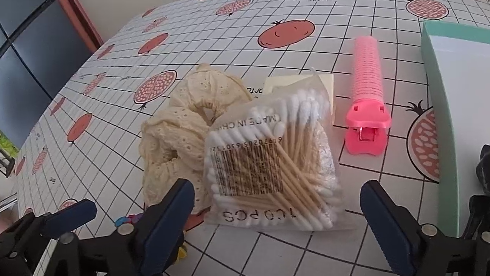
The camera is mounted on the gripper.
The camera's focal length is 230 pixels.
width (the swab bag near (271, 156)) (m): 0.064
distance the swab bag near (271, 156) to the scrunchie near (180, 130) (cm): 6.2
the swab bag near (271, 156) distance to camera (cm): 10.6
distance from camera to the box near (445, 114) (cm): 11.2
